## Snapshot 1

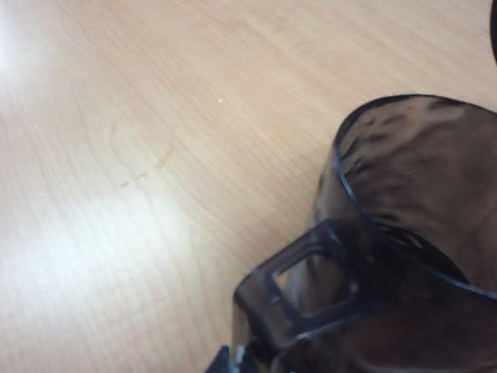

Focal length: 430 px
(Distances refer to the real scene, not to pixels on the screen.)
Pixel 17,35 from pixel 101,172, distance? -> Approx. 14.8 centimeters
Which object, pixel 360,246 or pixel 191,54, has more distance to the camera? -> Pixel 191,54
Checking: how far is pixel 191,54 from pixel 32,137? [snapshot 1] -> Approx. 13.1 centimeters
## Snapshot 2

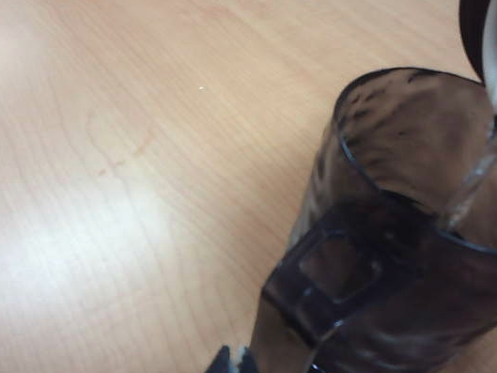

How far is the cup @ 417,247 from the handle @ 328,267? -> Approx. 2.0 centimeters
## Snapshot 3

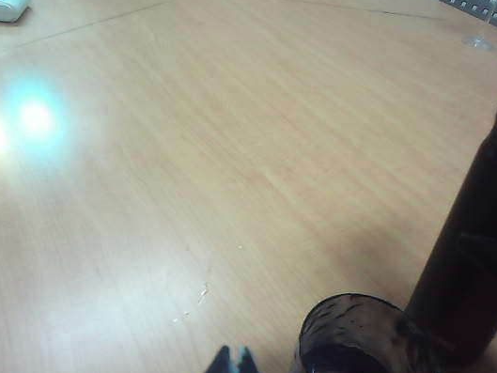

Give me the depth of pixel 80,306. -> Approx. 34.1 centimeters
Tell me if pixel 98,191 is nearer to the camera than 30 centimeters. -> No
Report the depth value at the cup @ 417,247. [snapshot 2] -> Approx. 9.3 centimeters
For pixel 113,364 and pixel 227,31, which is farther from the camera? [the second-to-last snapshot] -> Pixel 227,31
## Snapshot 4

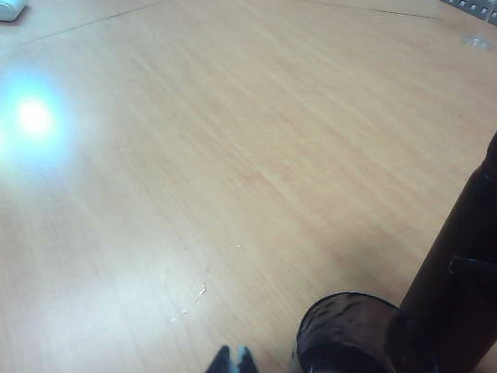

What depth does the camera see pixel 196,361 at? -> Approx. 31.4 centimeters
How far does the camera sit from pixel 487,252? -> Approx. 23.0 centimeters
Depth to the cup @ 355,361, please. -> Approx. 28.5 centimeters
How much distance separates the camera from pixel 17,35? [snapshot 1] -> Approx. 30.3 centimeters
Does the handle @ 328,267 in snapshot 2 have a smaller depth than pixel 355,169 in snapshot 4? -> Yes
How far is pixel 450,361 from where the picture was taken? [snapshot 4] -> Approx. 28.5 centimeters
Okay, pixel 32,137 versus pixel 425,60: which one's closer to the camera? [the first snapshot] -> Pixel 32,137
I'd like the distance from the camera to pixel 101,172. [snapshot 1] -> Approx. 22.5 centimeters
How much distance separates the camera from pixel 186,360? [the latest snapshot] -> Approx. 31.3 centimeters
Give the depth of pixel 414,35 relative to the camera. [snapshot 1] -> Approx. 40.7 centimeters
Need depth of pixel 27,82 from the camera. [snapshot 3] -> Approx. 61.0 centimeters
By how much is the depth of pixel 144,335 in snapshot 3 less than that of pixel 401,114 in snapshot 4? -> 33.6 centimeters
